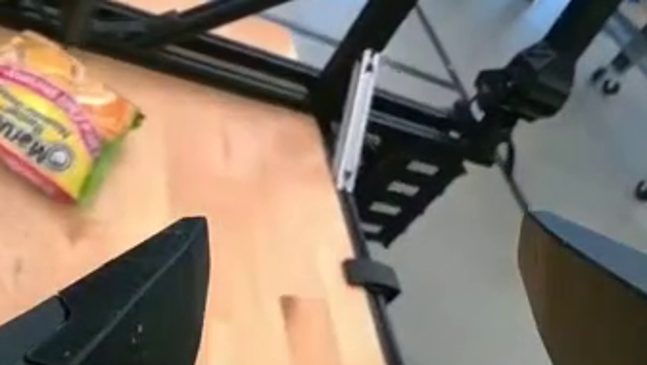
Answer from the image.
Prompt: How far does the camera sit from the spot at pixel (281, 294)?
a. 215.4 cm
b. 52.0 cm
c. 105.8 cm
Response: b.

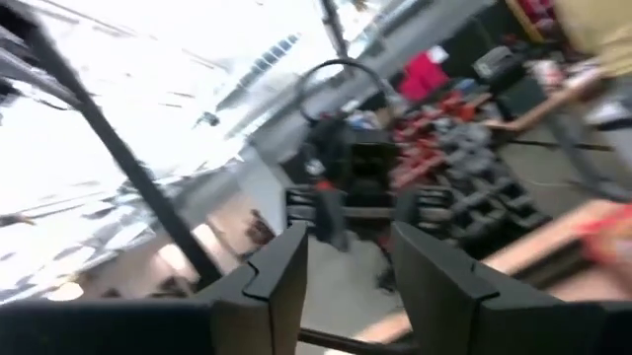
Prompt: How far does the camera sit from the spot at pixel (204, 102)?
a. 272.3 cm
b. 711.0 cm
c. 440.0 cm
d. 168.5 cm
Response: c.

